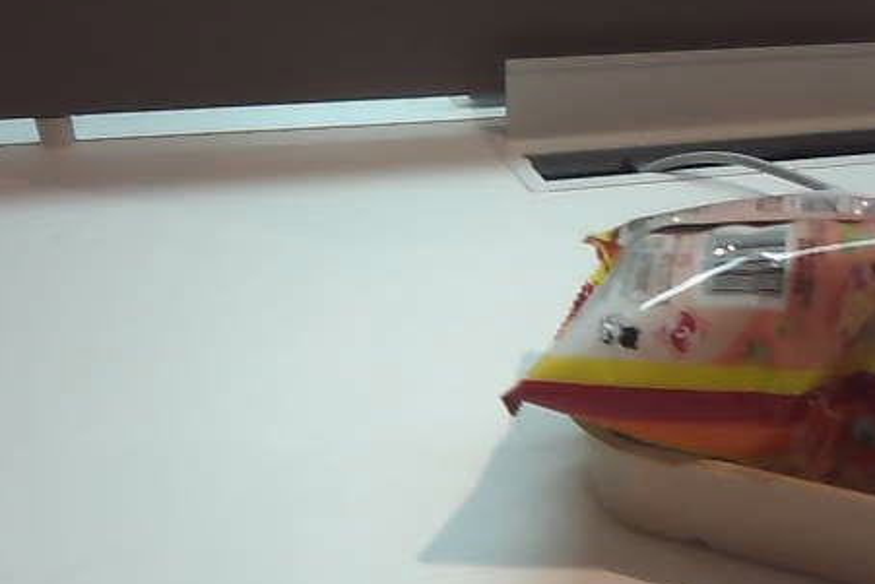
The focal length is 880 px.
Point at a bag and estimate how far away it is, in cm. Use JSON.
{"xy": [813, 332], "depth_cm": 24.4}
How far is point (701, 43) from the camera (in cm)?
69.5
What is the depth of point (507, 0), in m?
0.637
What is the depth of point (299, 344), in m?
0.411
